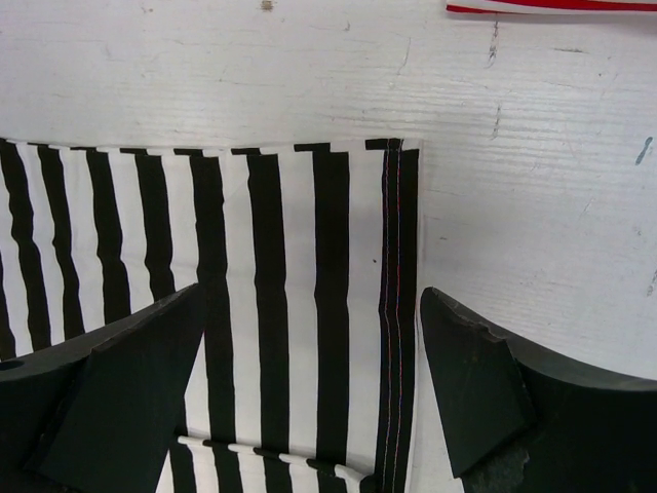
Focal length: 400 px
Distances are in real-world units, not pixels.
The direct distance between the spot at [316, 406] and the spot at [398, 317] works out to 0.08 m.
The spot at [347, 379] and the spot at [239, 318] are 0.08 m apart.
The spot at [602, 311] has a depth from the camera of 0.19 m.
The camera's distance to the spot at [347, 379] comes out to 0.24 m.
Between the spot at [375, 431] and the spot at [272, 34], the one that lies farther from the camera is the spot at [375, 431].
The spot at [316, 406] sits 0.25 m from the camera.
Seen from the camera, the spot at [239, 318] lies at a depth of 0.25 m.
